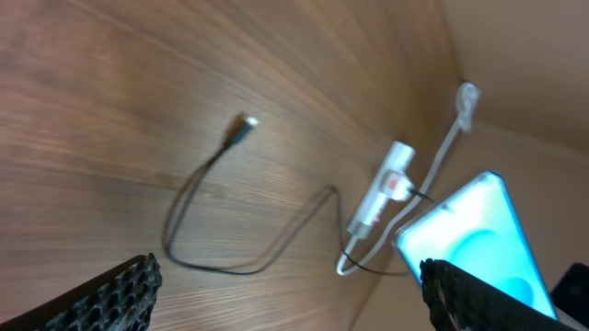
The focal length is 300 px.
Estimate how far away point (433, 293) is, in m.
0.096
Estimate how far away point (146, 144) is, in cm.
23.9
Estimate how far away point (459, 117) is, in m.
0.785
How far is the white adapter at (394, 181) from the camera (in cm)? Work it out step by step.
Real size ~ 20.6 cm
Edge pixels: (363, 238), (413, 148)
Size in pixels = sqrt((413 - 363)**2 + (238 - 148)**2) = 103 px
Distance = focal length * real size / size in pixels = 300 * 20.6 / 103 = 60.0 cm
